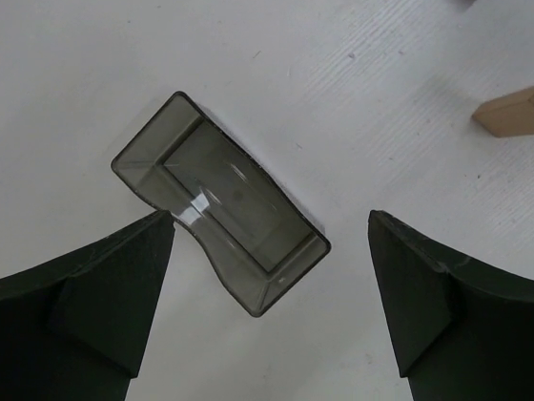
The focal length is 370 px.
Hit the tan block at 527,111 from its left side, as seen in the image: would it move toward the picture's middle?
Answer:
no
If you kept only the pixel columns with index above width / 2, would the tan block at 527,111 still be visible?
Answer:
yes
